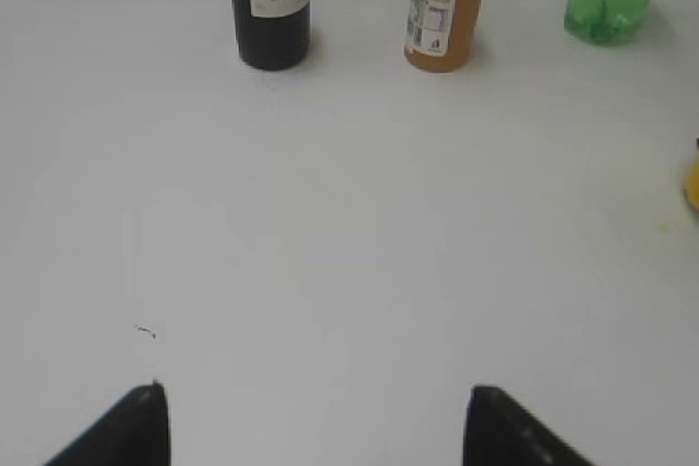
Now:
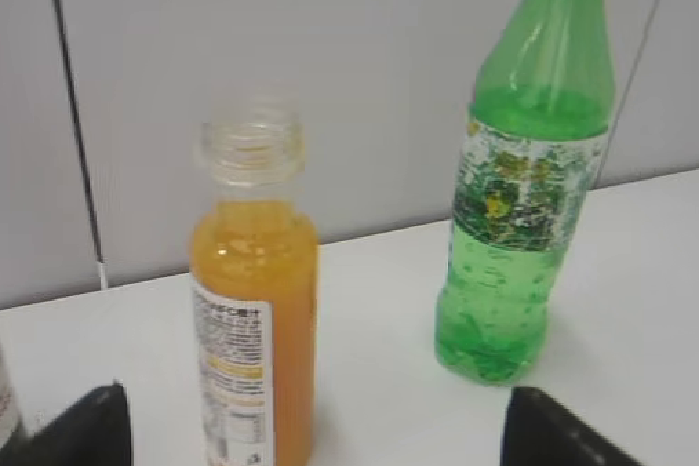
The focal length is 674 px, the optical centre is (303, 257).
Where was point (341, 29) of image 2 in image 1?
out of view
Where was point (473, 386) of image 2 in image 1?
[584, 45]
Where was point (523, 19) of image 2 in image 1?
out of view
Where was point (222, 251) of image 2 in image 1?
out of view
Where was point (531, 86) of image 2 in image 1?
out of view
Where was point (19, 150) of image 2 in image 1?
out of view
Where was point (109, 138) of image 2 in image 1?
out of view
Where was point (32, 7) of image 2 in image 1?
out of view
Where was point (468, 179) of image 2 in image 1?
out of view
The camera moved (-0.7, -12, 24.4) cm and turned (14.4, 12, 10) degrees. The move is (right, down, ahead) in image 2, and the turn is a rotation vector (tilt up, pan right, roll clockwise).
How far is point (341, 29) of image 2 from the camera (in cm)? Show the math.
Same point in image 1: out of view, so can't triangulate
Depth by eye ≈ 41.5 cm
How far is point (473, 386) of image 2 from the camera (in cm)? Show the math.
Same point in image 1: (584, 45)
Lens distortion: small
Corrected for the turn = (584, 45) rotated by (-14.4, -12, -10) degrees = (398, 199)
Shift in y = 199 - 386 = -187 px
Pixels from centre = 199 - 257 = -58 px
Depth = (focal length · move down - pixels from centre · move ahead) / shift = (674 · (-12) - (-58) · 24.4) / (-187) = (-8088 - (-1415.2)) / (-187) = -6672.8 / (-187) = 35.7 cm
